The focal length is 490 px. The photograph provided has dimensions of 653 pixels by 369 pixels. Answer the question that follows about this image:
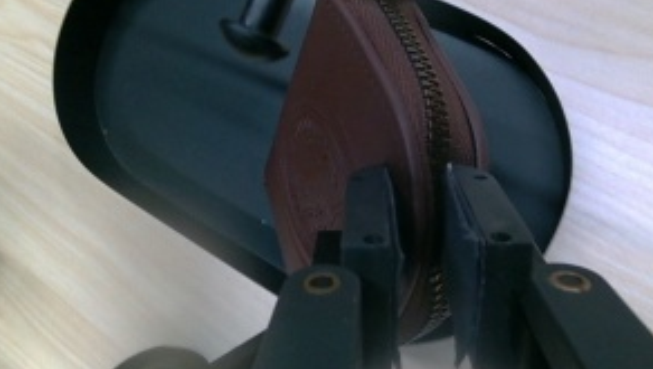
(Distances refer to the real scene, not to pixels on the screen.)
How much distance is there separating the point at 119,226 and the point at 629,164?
28.0 centimetres

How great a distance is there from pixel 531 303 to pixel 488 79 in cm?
17.3

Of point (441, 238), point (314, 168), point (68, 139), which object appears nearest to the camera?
point (441, 238)

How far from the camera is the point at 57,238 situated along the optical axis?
1.071 feet

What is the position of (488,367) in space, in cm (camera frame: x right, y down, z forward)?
(2.7, 3.1, 7.9)

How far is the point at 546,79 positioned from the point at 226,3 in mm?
186

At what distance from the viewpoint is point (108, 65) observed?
0.322 metres

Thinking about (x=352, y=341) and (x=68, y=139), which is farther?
(x=68, y=139)

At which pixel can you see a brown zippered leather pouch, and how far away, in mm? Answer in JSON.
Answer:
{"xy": [370, 119], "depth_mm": 122}

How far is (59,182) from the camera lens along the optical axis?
330 millimetres

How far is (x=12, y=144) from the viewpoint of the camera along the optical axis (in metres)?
0.350

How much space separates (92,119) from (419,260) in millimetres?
270

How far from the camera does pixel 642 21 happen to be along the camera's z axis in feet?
0.661

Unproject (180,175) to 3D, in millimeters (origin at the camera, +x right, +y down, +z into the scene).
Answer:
(-85, -5, 293)

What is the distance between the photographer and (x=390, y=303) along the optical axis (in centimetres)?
7.9

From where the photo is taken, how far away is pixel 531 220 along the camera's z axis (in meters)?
0.212

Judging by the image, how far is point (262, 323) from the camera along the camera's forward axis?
263mm

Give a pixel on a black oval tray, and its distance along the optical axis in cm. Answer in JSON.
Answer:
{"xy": [135, 99], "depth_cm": 31.1}

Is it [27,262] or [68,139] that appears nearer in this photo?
[68,139]
